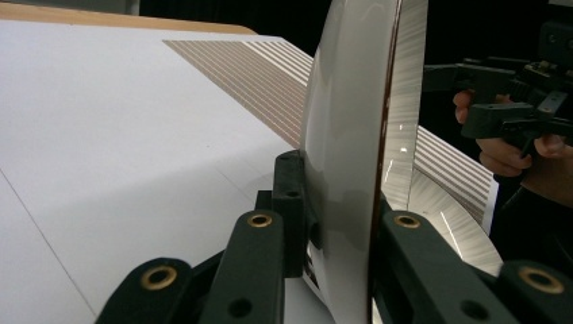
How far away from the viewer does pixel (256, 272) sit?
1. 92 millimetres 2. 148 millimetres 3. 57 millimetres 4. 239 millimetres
3. 57 millimetres
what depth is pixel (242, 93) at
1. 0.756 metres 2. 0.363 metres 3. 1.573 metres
2. 0.363 metres
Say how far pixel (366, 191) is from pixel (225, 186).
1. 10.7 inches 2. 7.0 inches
2. 7.0 inches
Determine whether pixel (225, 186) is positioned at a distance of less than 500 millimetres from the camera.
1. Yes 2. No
1. Yes
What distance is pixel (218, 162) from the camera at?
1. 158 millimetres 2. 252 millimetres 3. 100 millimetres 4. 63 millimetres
2. 252 millimetres
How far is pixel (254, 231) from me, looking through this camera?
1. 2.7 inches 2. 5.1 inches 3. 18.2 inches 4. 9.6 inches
1. 2.7 inches
